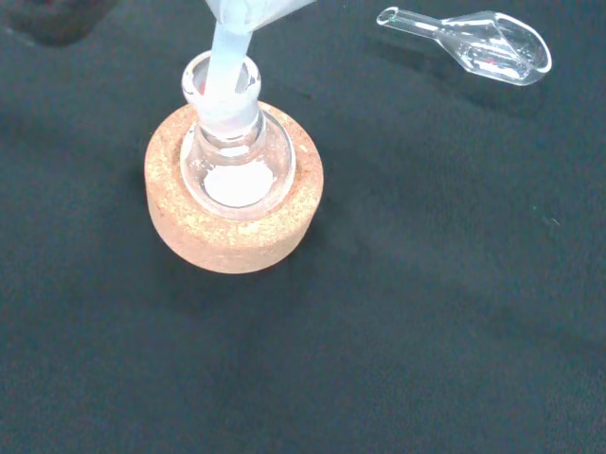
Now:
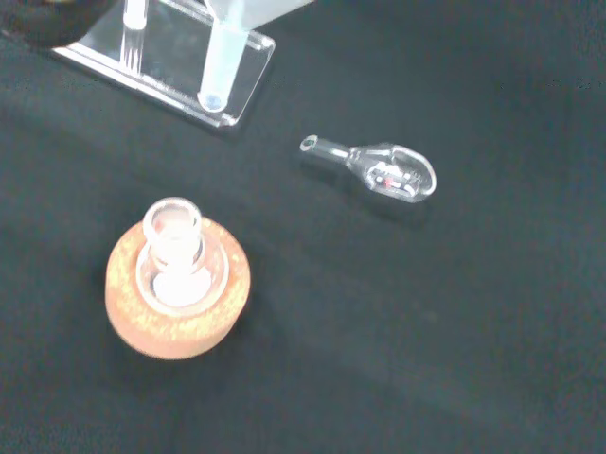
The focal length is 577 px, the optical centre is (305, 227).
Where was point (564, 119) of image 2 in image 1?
out of view
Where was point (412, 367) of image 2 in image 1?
[531, 284]
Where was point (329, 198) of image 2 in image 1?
[415, 83]
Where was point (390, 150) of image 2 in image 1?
[492, 20]
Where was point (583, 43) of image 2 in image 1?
out of view
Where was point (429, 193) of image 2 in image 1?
[544, 72]
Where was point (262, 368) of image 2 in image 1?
[342, 285]
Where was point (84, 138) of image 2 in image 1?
[117, 18]
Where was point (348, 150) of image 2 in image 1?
[438, 23]
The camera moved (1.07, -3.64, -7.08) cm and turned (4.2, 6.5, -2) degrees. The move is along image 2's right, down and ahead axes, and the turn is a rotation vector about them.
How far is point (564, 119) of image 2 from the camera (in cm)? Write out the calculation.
In image 1: out of view, so can't triangulate
Depth ≈ 56.0 cm
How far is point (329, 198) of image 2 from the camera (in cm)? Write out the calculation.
In image 1: (415, 83)
Lens distortion: small
Without the rotation = (415, 83) rotated by (-4.2, -6.5, 2) degrees = (351, 132)
Parallax in y = 132 - 198 = -66 px
Pixels from centre = 132 - 227 = -95 px
Depth = (focal length · move down - pixels from centre · move ahead) / parallax = (577 · (-3.64) - (-95) · (-7.08)) / (-66) = (-2100.28 - 672.6) / (-66) = -2772.88 / (-66) = 42.0 cm
